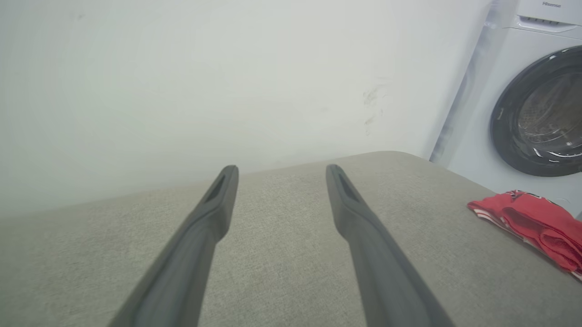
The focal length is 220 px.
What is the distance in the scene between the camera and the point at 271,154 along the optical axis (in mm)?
650

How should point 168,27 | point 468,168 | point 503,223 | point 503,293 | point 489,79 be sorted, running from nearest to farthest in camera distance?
point 503,293 → point 503,223 → point 168,27 → point 489,79 → point 468,168

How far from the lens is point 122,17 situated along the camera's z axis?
1.241ft

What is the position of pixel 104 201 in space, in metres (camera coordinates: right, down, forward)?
(-0.280, 0.069, 0.329)

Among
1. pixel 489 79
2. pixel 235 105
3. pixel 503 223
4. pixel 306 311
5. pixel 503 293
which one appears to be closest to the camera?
pixel 306 311

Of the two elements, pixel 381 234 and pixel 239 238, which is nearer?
pixel 381 234

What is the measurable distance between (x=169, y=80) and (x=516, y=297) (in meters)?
0.636

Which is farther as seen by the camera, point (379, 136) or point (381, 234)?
point (379, 136)

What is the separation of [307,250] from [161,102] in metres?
0.420

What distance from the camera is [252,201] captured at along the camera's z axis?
13.30 inches

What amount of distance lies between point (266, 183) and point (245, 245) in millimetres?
147

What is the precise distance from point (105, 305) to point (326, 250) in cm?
21.8

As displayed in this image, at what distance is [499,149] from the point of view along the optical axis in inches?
32.60

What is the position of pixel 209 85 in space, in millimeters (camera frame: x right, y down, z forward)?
(-178, -159, 495)

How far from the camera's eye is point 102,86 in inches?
15.95

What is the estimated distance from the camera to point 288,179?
1.362 feet

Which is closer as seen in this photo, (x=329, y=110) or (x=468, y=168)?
(x=329, y=110)

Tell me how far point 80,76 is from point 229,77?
0.272 meters

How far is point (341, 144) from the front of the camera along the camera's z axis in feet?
2.519

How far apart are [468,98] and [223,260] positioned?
3.455 feet

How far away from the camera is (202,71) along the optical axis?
47.6cm

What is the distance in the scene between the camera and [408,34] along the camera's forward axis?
0.687 m

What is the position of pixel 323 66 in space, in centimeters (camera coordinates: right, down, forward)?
(9.6, -25.0, 61.2)
